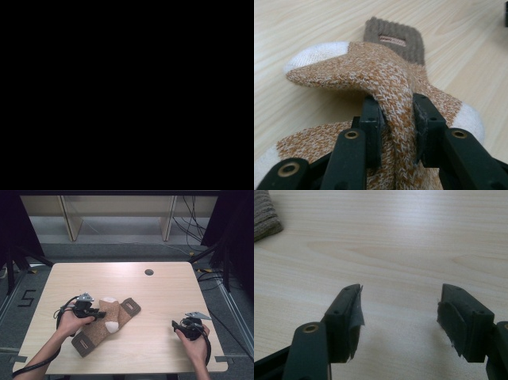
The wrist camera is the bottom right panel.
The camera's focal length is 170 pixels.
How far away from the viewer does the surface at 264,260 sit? 7.3 inches
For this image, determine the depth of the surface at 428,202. 7.4 inches
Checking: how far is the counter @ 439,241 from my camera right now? 6.4 inches
